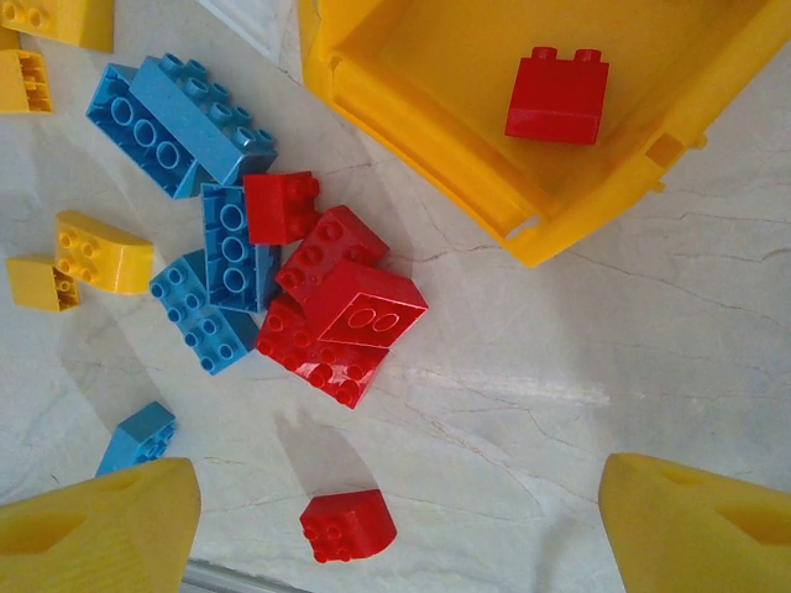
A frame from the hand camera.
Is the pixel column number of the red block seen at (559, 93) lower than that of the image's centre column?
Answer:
No.
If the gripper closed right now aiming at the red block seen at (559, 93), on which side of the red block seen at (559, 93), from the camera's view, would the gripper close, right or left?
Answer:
Left.
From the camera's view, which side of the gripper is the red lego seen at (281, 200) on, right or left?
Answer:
Left.
